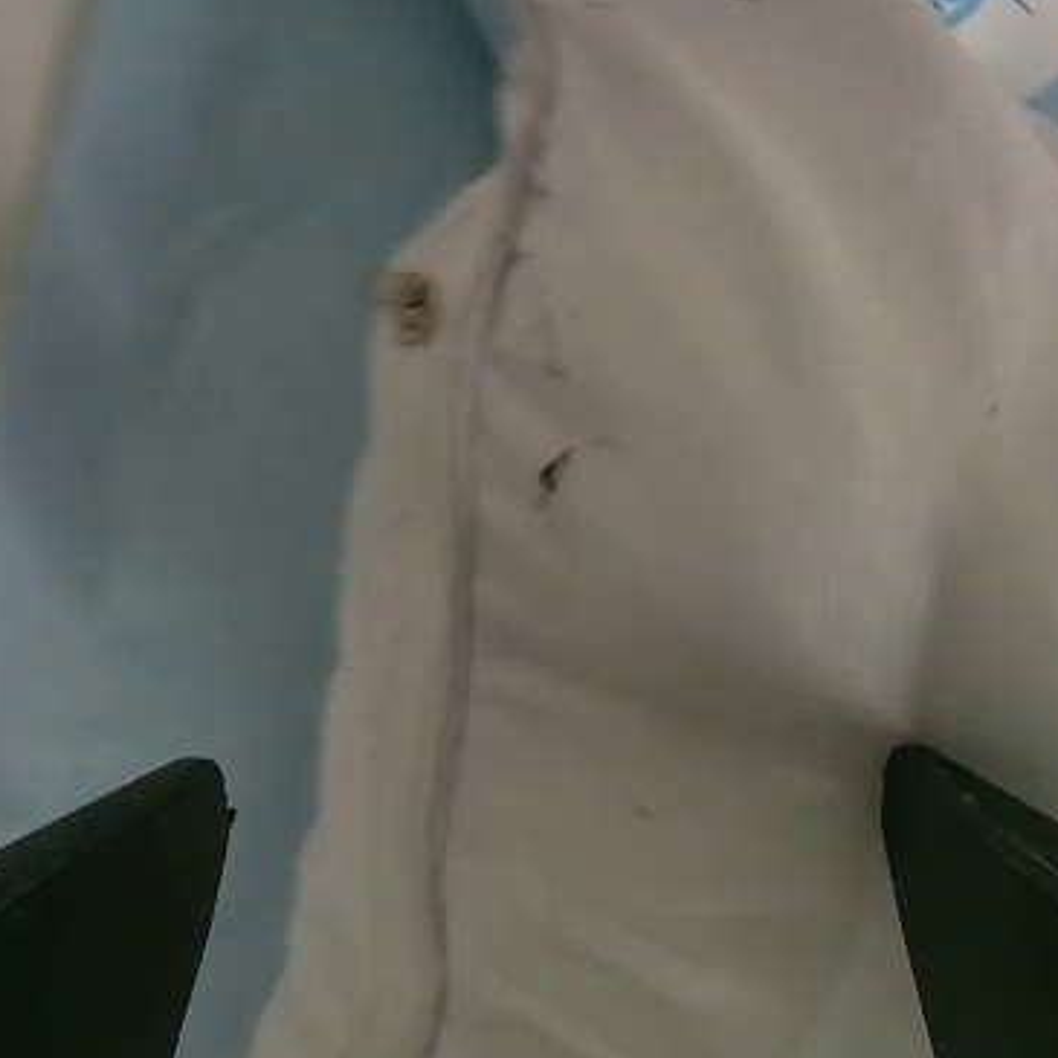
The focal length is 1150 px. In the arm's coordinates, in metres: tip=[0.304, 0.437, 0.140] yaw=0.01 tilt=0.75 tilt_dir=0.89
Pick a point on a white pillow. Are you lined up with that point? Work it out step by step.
White pillow: pixel (833, 424)
Where the gripper would land, going straight down: (543, 770)
Error right in the picture ≈ 0.028 m
Error up in the picture ≈ 0.046 m
Picture right, in the arm's axes = (cos(yaw), sin(yaw)) = (cos(0.01), sin(0.01)) = (1.000, 0.010)
Picture up, in the arm's axes = (-sin(yaw), cos(yaw)) = (-0.010, 1.000)
Move = error right × picture right + error up × picture up = 0.028 × (1.000, 0.010) + 0.046 × (-0.010, 1.000) = (0.028, 0.046) m
Goal = tip + move = (0.304, 0.437) + (0.028, 0.046) = (0.332, 0.483) m
Length of the move = √(0.028² + 0.046²) = 0.054 m
Lined up (within 0.02 m)? 0.054 ≥ 0.02, so no
